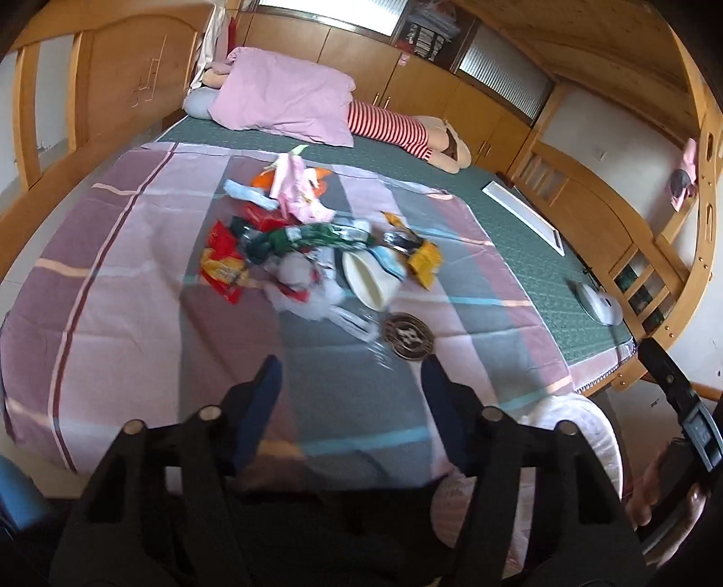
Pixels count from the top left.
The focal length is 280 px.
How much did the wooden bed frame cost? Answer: I can't tell the bed frame's price from the photo.
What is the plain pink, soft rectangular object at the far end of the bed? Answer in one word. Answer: Pillow
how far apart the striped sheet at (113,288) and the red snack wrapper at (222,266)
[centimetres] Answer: 15.3 cm
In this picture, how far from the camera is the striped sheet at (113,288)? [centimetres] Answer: 25.0 cm
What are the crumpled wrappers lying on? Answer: The striped bed sheet
